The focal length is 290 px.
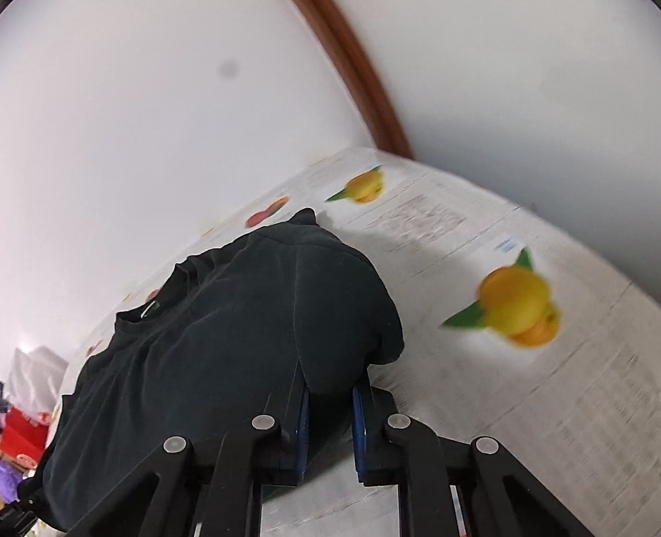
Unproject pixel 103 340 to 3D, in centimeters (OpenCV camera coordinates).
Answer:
(-45.6, 13.4, 43.6)

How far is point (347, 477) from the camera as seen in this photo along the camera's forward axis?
12.2cm

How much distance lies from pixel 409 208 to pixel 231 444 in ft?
0.863

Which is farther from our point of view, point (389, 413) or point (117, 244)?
point (117, 244)

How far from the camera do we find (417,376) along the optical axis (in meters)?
0.154

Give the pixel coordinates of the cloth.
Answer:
(262,317)

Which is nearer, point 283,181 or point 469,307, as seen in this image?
point 469,307

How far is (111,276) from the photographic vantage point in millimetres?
503

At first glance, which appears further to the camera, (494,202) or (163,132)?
(163,132)

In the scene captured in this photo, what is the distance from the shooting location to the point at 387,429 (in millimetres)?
71

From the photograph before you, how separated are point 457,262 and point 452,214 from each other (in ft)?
0.209

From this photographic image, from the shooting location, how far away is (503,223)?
0.207m

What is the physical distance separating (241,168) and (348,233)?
12.36 inches

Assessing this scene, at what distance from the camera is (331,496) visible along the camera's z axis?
0.116m

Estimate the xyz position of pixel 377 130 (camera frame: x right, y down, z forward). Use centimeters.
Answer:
(9.0, -26.5, 50.3)

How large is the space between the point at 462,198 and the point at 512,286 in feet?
0.389

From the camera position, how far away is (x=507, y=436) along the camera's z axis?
0.104m

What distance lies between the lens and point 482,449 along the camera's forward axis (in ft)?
0.192
